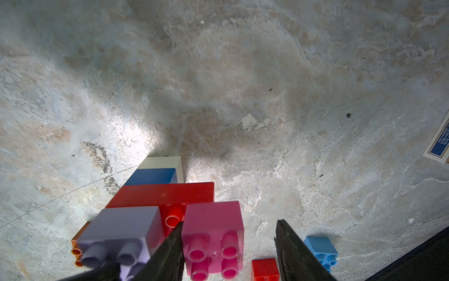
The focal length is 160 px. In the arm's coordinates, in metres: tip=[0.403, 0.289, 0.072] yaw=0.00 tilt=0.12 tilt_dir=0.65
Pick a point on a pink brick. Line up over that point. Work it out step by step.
Pink brick: pixel (212, 228)
Where the gripper would land: (229, 228)
Error right in the image: about -0.010 m
Error up in the image: about 0.014 m
Image right, in the arm's axes = (cos(yaw), sin(yaw)) = (cos(0.00), sin(0.00)) = (1.000, 0.000)
Image up, in the arm's axes = (-sin(yaw), cos(yaw)) = (0.000, 1.000)
Move = error right * image right + error up * image up = -0.010 * (1.000, 0.000) + 0.014 * (0.000, 1.000) = (-0.010, 0.014) m
Target = tip + move = (0.403, 0.289) + (-0.010, 0.014) = (0.393, 0.303) m
Distance to move = sqrt((-0.010)^2 + 0.014^2) = 0.017 m
Lined up to begin with (within 0.02 m)? 0.017 < 0.02, so yes
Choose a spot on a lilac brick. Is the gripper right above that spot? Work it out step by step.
Lilac brick: pixel (121, 226)
Where the gripper would land: (229, 228)
Error right in the image: about -0.058 m
Error up in the image: about 0.011 m
Image right, in the arm's axes = (cos(yaw), sin(yaw)) = (cos(0.00), sin(0.00)) = (1.000, 0.000)
Image up, in the arm's axes = (-sin(yaw), cos(yaw)) = (0.000, 1.000)
Move = error right * image right + error up * image up = -0.058 * (1.000, 0.000) + 0.011 * (0.000, 1.000) = (-0.058, 0.011) m
Target = tip + move = (0.403, 0.289) + (-0.058, 0.011) = (0.345, 0.300) m
Distance to move = sqrt((-0.058)^2 + 0.011^2) = 0.059 m
Lined up (within 0.02 m)? 0.059 >= 0.02, so no
